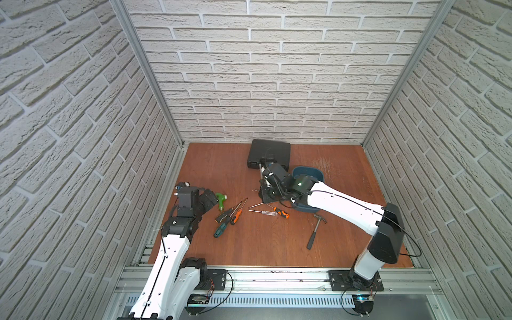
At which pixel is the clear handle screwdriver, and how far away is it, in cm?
(274, 214), 92.3 cm
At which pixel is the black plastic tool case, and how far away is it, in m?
(259, 149), 1.164 m
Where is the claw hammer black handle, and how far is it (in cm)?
(310, 244), 84.4 cm
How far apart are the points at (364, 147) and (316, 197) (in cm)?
92.0
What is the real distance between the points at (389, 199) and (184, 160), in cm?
117.2
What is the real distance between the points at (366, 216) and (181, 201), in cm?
51.2
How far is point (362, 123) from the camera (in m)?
1.158
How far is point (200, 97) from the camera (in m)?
1.025
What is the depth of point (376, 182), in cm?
105.6
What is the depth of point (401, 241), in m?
0.478
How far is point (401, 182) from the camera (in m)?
0.944
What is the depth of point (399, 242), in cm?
47.4
